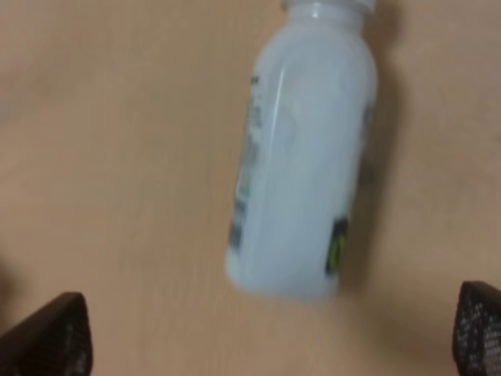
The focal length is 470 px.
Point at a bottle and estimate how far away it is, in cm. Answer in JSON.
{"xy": [314, 82], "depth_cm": 20.3}
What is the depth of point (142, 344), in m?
0.279
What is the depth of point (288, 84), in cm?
20.4
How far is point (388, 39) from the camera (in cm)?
24.9
